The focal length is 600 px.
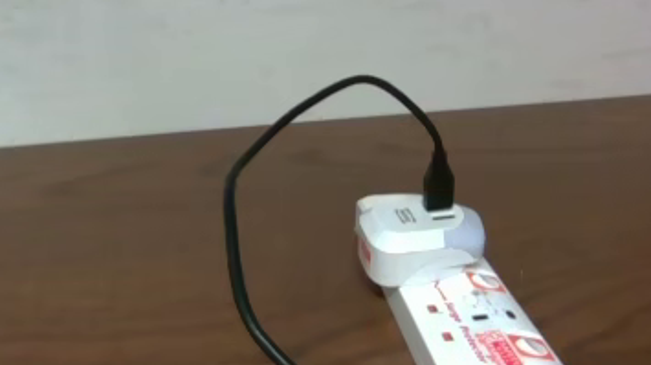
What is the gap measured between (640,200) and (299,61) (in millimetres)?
322

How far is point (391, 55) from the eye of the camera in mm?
625

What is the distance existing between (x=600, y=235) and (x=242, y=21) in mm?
359

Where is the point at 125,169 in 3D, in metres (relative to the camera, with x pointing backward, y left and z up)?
(-0.541, 0.188, 0.012)

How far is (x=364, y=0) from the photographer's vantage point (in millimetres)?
593

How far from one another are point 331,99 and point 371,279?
281 millimetres

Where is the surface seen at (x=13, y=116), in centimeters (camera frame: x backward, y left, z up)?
(-56.8, 31.4, 6.8)

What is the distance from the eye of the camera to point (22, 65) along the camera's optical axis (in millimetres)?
548

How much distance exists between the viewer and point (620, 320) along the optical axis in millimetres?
375

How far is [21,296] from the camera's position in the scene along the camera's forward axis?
0.374 meters

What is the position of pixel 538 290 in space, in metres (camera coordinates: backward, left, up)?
(-0.397, -0.134, -0.070)

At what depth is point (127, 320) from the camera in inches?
14.07

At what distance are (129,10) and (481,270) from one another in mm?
393

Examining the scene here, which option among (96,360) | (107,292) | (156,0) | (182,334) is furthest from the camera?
(156,0)

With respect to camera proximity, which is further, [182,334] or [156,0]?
[156,0]

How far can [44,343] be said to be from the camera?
0.336 metres

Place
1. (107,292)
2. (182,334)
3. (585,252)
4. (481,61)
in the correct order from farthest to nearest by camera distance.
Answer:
(481,61) > (585,252) > (107,292) > (182,334)

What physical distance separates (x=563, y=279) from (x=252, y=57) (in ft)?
1.146

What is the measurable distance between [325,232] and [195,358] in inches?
6.05

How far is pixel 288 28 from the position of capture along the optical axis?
589 mm

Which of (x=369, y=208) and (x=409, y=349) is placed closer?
(x=409, y=349)

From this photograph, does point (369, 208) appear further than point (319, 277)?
No

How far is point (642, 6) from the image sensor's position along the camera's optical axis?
65.4 cm
